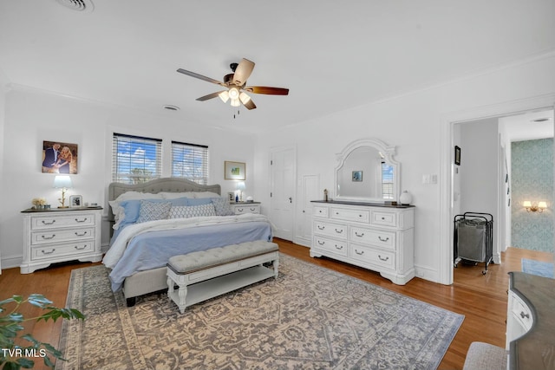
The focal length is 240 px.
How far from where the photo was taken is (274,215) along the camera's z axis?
19.7 feet

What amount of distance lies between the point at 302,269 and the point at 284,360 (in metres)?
1.89

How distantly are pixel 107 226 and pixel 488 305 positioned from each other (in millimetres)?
5671

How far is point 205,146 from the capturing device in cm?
557

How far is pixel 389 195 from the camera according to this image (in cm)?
377

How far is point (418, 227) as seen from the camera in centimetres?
347

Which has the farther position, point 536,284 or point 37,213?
point 37,213

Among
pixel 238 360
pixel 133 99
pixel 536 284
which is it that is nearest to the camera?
pixel 536 284

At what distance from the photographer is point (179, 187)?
16.3 feet

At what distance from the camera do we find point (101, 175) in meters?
4.25

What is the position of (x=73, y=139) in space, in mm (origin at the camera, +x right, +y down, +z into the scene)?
(-3443, -775, 4039)

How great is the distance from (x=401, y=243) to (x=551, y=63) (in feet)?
8.17

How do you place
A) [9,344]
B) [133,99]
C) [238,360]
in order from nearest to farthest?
1. [9,344]
2. [238,360]
3. [133,99]

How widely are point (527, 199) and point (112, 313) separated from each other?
8.11m

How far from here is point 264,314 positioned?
2412 mm

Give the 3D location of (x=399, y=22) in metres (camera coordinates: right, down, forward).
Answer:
(1.08, -1.43, 2.12)

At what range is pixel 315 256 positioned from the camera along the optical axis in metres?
4.35

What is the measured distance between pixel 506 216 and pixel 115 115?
808cm

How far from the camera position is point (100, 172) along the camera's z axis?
4.25m

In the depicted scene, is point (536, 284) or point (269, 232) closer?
point (536, 284)

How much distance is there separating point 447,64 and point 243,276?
3.57 metres

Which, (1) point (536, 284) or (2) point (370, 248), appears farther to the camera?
(2) point (370, 248)

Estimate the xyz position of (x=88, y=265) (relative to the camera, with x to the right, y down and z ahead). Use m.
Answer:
(-3.00, 1.28, 3.80)
